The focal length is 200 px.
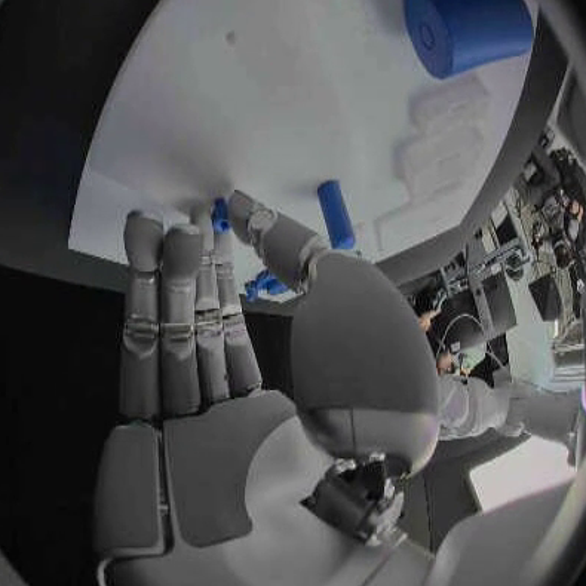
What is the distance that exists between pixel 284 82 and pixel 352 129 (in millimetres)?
53

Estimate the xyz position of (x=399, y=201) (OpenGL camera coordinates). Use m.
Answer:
(0.116, 0.076, -0.189)

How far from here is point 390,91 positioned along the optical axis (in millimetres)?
85

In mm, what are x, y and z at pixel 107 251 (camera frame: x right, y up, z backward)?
(-179, 30, -137)

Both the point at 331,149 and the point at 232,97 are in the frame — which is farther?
the point at 331,149

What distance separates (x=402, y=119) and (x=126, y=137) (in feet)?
0.542

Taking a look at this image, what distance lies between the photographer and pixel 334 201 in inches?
4.98

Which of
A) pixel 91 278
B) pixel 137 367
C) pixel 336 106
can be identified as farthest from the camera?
pixel 91 278

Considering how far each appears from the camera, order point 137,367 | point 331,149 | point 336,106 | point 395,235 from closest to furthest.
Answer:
point 137,367, point 336,106, point 331,149, point 395,235

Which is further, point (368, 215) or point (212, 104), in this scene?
point (368, 215)

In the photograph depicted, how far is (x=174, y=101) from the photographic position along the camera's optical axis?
63mm

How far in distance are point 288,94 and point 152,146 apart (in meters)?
0.076

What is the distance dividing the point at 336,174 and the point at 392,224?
0.391 feet

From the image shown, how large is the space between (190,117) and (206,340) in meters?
0.091

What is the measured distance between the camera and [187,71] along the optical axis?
0.055 meters

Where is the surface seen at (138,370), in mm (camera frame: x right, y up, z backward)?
(-64, -28, -65)

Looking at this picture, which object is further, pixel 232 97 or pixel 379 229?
pixel 379 229

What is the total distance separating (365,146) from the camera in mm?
121

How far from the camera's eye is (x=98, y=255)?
0.454 ft

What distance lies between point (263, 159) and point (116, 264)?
188mm

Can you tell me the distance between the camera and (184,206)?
0.408ft

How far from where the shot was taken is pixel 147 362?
0.069m

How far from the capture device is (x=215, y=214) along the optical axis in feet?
0.386
